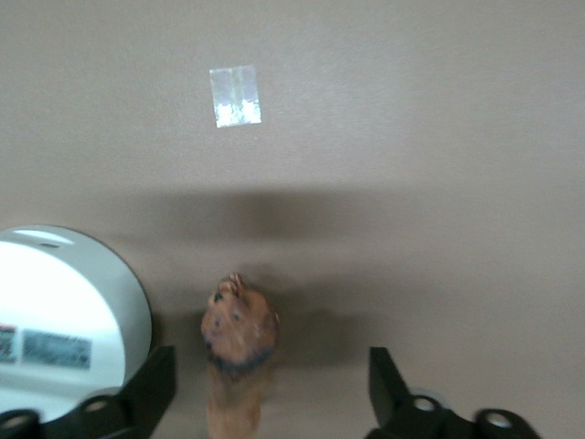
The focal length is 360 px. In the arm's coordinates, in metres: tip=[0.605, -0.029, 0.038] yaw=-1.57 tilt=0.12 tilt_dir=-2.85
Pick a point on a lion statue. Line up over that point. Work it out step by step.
Lion statue: at (239, 334)
Where the gripper would land: (273, 357)
Offset right in the image ~ -0.012 m
Offset up in the image ~ 0.026 m
Image right, in the arm's axes = (cos(yaw), sin(yaw)) = (cos(-1.57), sin(-1.57)) = (0.001, -1.000)
Image up, in the arm's axes = (-sin(yaw), cos(yaw)) = (1.000, 0.001)
Move = offset right * image right + offset up * image up = -0.012 * (0.001, -1.000) + 0.026 * (1.000, 0.001) = (0.026, 0.012) m
New position = tip + move = (0.605, -0.029) + (0.026, 0.012) = (0.631, -0.017) m
Distance to move = sqrt(0.026**2 + 0.012**2) = 0.029 m
Lined up already (within 0.02 m)? 0.029 >= 0.02, so no
